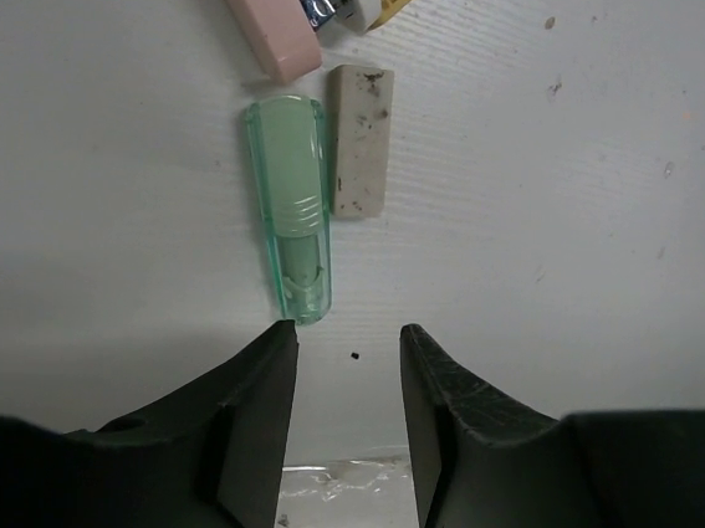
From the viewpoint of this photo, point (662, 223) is 10.2 inches away.
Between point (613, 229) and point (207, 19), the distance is 8.3 inches.
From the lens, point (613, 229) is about 9.7 inches away.
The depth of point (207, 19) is 6.3 inches.
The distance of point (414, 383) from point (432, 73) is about 5.4 inches.
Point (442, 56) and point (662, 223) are 6.3 inches apart.
